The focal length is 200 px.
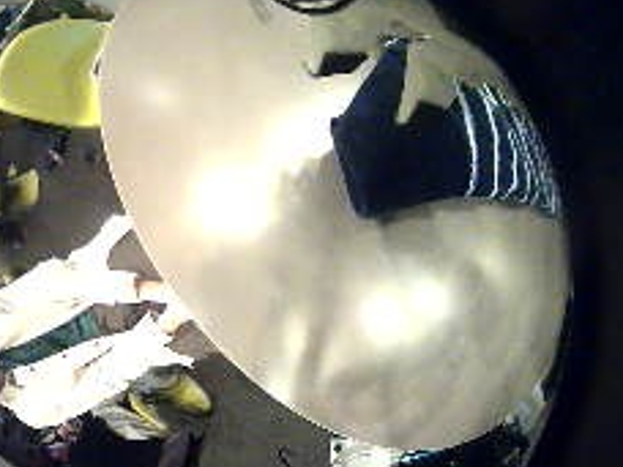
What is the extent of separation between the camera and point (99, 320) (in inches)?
11.63

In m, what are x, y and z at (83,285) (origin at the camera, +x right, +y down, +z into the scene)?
(-0.514, 0.096, 0.261)

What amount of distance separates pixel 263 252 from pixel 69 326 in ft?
1.912

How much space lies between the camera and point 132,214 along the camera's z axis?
151 mm

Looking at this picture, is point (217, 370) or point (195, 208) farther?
point (217, 370)

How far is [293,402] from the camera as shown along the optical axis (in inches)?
6.80

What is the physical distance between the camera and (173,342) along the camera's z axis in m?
0.375

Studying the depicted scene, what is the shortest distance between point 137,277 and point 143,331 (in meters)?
0.144

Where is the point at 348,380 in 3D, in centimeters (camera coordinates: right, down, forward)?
(4.7, 12.9, 17.0)

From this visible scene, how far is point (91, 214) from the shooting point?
0.919 metres

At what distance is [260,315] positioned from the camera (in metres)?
0.163

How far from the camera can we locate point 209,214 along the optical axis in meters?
0.153

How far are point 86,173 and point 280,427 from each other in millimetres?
2402

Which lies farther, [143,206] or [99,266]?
[99,266]

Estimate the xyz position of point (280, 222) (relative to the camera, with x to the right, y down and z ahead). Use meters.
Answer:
(-0.022, -0.008, 0.155)

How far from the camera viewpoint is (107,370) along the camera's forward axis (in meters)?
0.255

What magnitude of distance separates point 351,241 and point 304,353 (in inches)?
4.00

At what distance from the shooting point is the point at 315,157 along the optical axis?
0.496 ft

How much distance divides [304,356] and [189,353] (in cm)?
42.0
